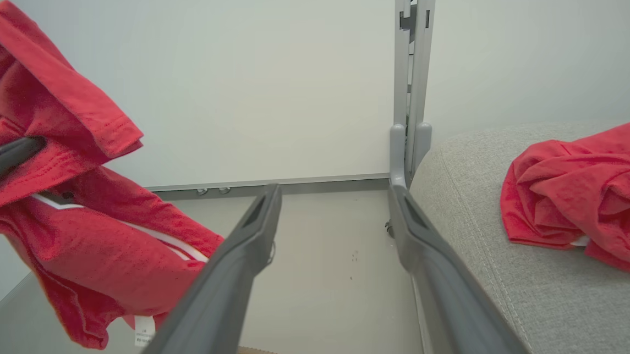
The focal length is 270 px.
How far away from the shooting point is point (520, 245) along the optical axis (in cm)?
24.9

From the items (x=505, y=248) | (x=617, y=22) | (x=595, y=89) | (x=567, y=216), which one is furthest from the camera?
(x=595, y=89)

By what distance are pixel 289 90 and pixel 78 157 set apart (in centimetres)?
59.5

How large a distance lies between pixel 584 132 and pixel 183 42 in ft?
2.772

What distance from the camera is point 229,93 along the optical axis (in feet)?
2.486

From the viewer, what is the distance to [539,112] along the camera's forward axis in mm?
680

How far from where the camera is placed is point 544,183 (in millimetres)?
211

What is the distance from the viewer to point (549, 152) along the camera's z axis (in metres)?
0.221

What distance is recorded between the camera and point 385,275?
646mm

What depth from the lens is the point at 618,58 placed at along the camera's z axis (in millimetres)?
576

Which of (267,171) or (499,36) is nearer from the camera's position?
(499,36)

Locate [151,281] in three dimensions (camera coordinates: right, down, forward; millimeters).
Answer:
(-141, 90, 227)

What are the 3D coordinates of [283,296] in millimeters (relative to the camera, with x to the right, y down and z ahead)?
(-78, 294, 647)

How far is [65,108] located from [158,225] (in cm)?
11.5

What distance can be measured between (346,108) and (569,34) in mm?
540

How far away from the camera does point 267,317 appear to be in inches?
23.99

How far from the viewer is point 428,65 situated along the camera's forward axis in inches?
25.82

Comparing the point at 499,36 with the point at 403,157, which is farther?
the point at 403,157

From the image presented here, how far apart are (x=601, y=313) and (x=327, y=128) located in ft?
2.224

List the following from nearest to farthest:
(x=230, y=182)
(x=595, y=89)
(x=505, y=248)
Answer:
(x=505, y=248), (x=595, y=89), (x=230, y=182)

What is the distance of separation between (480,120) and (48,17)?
46.29 inches

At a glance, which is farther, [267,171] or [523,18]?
[267,171]

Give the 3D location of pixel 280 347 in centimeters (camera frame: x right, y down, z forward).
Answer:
(-7.4, 36.4, 55.0)
